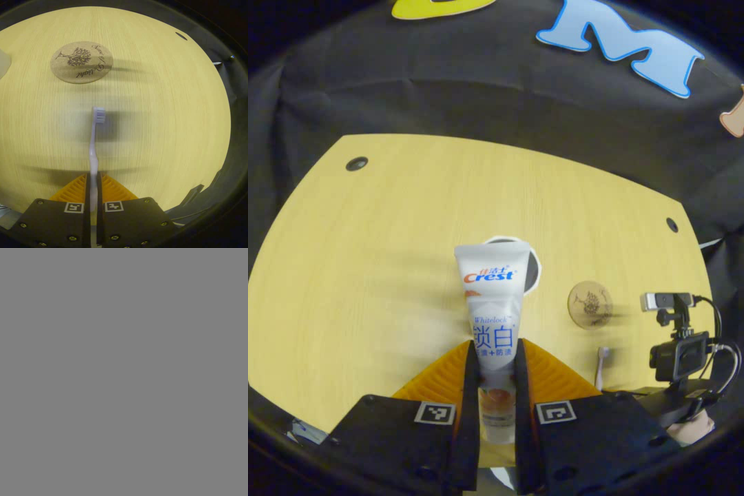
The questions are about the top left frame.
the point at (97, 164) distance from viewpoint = 137 millimetres
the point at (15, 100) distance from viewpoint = 104 millimetres
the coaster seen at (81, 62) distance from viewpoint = 137 millimetres
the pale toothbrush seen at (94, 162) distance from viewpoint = 135 millimetres
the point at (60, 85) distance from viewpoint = 127 millimetres
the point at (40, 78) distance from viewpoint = 116 millimetres
